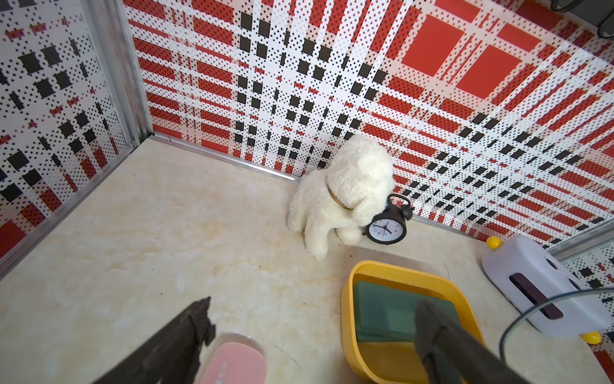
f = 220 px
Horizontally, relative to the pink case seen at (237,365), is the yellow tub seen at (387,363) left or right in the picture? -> right
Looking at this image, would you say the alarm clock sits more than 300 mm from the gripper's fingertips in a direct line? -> yes
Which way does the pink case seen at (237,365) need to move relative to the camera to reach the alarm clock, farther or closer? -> farther
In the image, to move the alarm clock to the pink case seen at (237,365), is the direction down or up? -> down
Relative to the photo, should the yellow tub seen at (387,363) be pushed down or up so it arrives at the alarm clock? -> up
